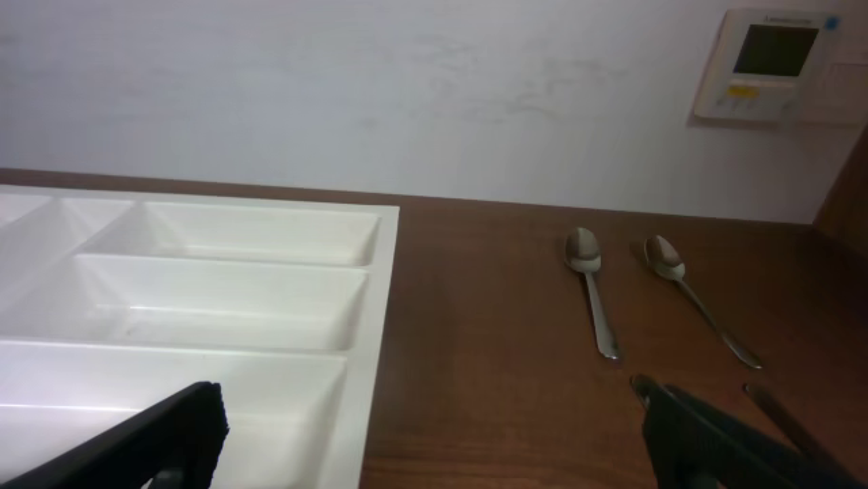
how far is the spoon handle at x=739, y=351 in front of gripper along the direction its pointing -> Around 23.5 centimeters to go.
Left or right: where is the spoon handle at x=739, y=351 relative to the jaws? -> Right.
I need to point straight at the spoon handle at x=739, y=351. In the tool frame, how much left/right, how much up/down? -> Go 26.7 centimeters right and 17.1 centimeters down.
